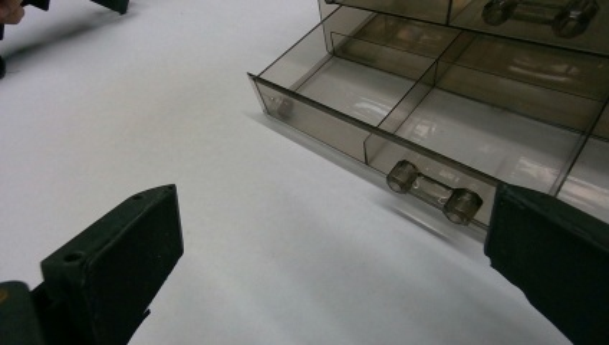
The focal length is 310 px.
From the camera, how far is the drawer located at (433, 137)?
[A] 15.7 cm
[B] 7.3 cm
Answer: A
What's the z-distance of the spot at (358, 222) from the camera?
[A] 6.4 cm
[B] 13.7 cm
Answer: B
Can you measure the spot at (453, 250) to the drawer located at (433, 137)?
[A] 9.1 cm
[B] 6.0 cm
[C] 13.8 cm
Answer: B
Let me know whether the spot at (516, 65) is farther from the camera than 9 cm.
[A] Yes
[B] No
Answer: A
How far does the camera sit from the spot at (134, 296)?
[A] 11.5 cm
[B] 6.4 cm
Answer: B
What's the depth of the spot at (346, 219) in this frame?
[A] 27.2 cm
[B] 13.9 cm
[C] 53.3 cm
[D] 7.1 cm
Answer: B
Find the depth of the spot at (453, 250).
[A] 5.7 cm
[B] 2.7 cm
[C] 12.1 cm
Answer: C
